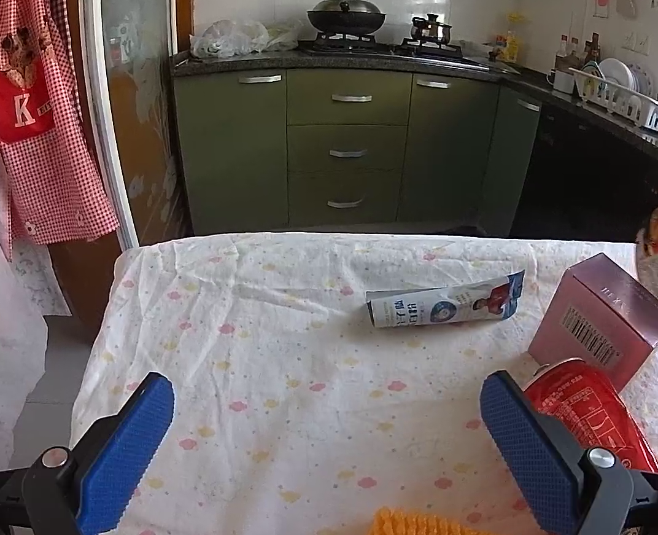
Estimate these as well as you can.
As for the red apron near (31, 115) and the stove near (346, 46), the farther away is the stove.
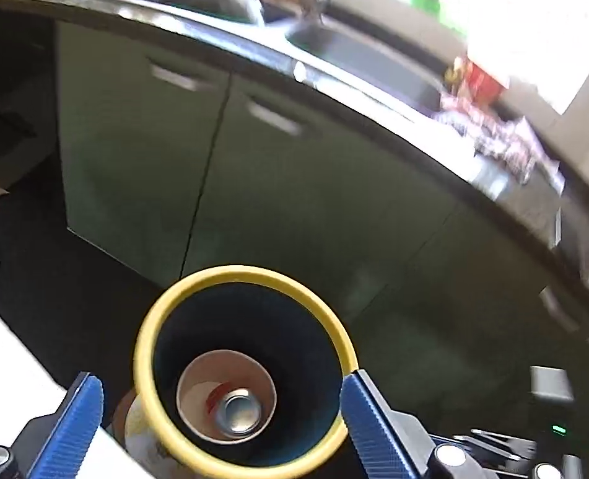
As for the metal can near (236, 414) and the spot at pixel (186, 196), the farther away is the spot at pixel (186, 196).
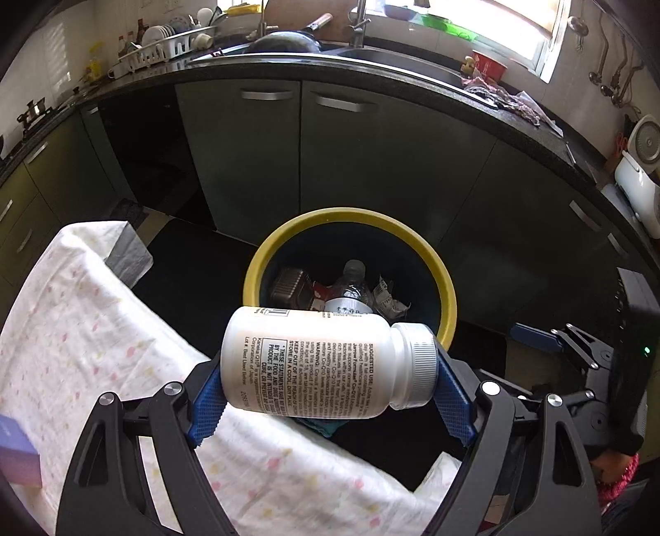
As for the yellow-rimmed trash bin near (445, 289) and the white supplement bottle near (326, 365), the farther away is the yellow-rimmed trash bin.
